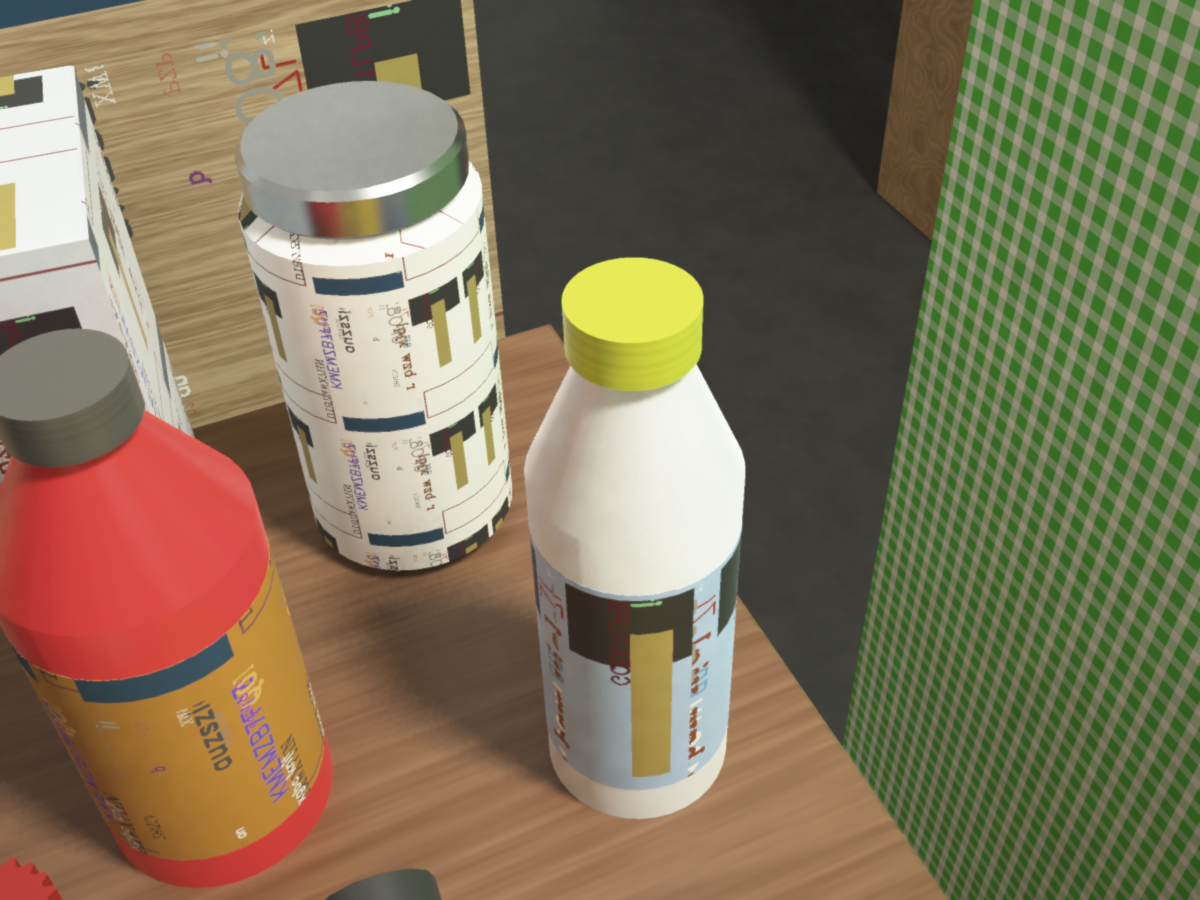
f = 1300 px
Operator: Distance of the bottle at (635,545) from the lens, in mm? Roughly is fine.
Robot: 292 mm
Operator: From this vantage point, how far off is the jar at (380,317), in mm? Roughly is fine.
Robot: 362 mm
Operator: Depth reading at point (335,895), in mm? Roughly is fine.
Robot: 221 mm
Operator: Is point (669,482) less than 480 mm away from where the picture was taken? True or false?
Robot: true
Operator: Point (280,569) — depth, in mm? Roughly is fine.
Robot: 442 mm
